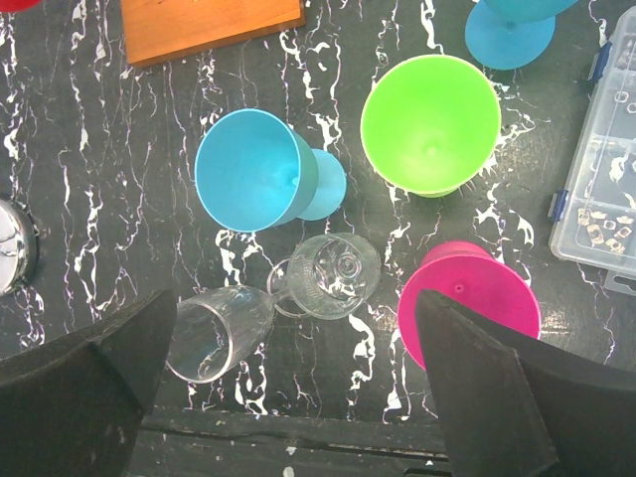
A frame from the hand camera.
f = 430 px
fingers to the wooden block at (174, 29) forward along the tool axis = 407 millimeters
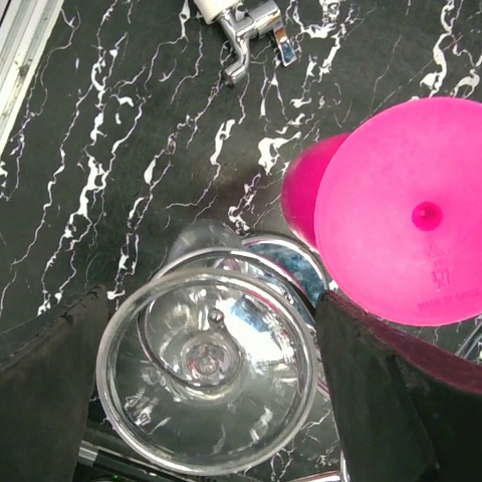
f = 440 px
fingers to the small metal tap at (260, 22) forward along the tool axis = 371 millimeters
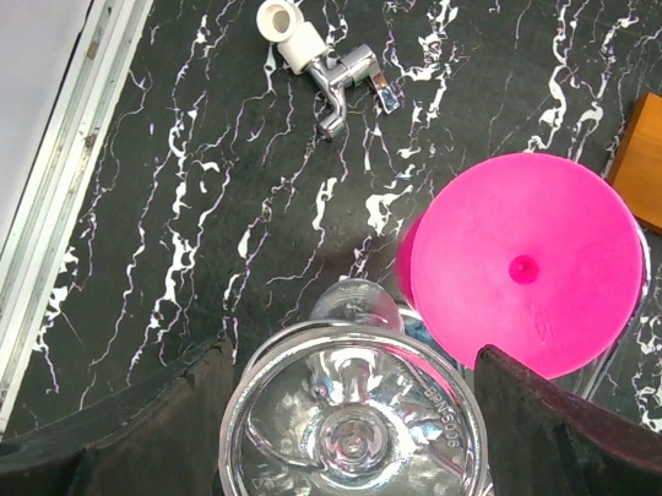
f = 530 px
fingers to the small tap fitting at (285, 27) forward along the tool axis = 384 millimeters
